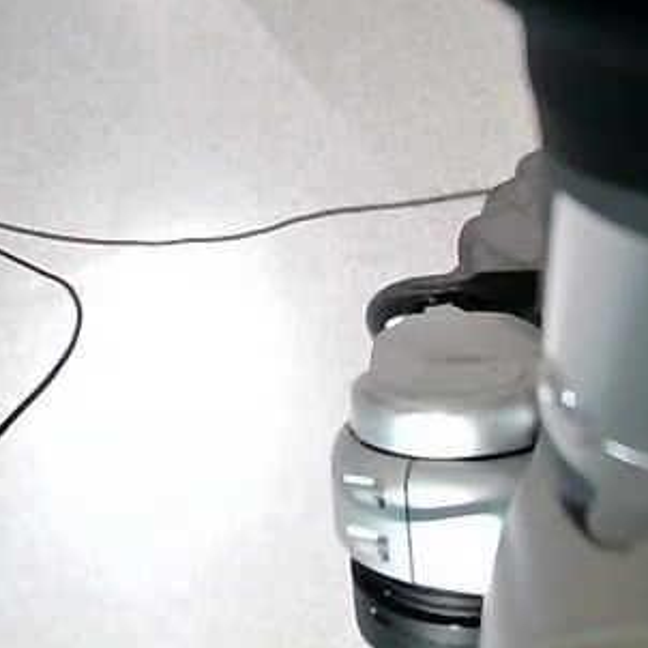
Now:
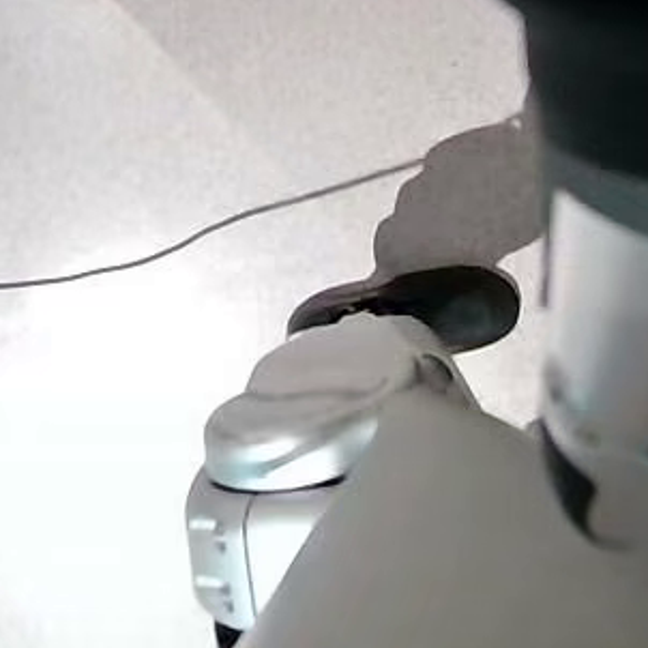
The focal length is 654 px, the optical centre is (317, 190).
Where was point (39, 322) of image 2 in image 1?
[134, 279]
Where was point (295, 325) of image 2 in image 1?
[379, 311]
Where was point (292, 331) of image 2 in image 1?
[380, 318]
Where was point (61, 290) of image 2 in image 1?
[157, 254]
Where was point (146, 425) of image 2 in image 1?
[225, 387]
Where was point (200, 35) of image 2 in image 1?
[307, 22]
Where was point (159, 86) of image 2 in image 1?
[263, 68]
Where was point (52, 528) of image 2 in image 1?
[130, 472]
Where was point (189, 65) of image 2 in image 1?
[294, 50]
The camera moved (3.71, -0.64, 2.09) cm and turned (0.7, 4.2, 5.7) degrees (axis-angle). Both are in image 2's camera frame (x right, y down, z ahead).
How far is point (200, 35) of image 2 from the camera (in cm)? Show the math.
Same point in image 1: (307, 22)
Lens distortion: small
Corrected for the turn = (307, 22) rotated by (-0.7, -4.2, -5.7) degrees = (243, 34)
Shift in x = 243 − 200 = 43 px
Pixels from centre = 243 − 317 = -74 px
Depth = (focal length × move right − pixels from centre × move ahead) / shift = (654 × 3.71 − (-74) × 2.09) / 43 = (2426.34 − (-154.66)) / 43 = 2581 / 43 = 60.0 cm
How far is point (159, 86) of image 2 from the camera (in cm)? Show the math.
Same point in image 1: (263, 68)
Lens distortion: small
Corrected for the turn = (263, 68) rotated by (-0.7, -4.2, -5.7) degrees = (203, 84)
Shift in x = 203 − 159 = 44 px
Pixels from centre = 203 − 317 = -114 px
Depth = (focal length × move right − pixels from centre × move ahead) / shift = (654 × 3.71 − (-114) × 2.09) / 44 = (2426.34 − (-238.26)) / 44 = 2664.6 / 44 = 60.6 cm
